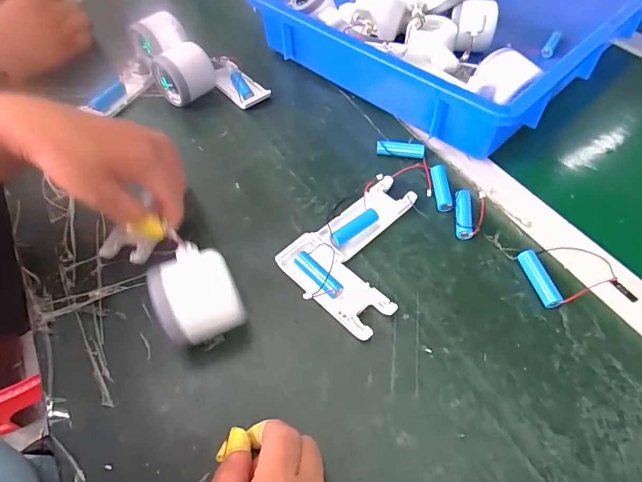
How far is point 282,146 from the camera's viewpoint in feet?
1.478

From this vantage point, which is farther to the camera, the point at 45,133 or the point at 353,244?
the point at 353,244

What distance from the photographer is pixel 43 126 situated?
28.1 centimetres

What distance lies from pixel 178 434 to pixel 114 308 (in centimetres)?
12.2

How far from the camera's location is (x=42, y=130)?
11.10 inches

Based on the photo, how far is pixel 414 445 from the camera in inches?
10.94

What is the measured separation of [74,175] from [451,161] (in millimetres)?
341

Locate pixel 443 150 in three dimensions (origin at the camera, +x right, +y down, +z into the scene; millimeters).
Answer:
(130, -96, 432)

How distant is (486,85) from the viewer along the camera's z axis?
408 mm

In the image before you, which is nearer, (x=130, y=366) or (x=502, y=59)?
(x=130, y=366)

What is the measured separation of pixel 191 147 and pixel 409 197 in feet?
0.807

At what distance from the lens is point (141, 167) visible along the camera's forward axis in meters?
0.313

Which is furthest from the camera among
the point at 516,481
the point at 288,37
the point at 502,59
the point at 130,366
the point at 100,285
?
the point at 288,37

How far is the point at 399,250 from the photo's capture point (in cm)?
36.9

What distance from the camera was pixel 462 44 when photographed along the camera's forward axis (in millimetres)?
496

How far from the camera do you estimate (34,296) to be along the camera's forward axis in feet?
1.145

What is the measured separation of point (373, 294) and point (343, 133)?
0.201m

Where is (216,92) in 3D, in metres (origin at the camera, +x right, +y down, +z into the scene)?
(-0.129, -0.183, 0.504)

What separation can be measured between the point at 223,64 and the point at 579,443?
0.520m

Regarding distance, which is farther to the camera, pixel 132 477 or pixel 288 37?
pixel 288 37

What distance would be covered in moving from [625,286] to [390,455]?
0.237 meters

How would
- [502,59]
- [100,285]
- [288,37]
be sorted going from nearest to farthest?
1. [100,285]
2. [502,59]
3. [288,37]

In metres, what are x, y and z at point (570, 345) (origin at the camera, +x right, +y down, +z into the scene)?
(0.192, 0.080, 0.314)
